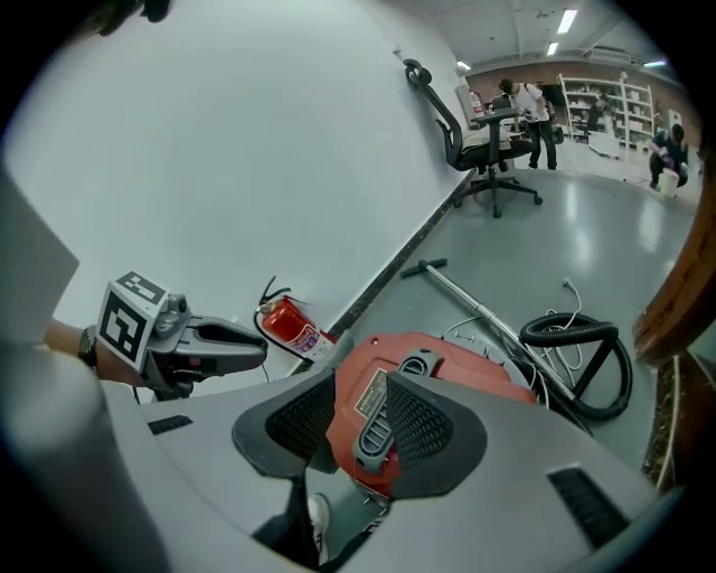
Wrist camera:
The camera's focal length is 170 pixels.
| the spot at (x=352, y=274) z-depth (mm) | 812 |
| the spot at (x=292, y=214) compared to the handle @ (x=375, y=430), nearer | handle @ (x=375, y=430) |
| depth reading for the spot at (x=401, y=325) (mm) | 736 |
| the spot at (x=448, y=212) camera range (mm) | 1220 |
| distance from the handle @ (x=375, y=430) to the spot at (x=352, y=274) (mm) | 714 |
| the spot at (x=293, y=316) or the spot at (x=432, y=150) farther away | spot at (x=432, y=150) |
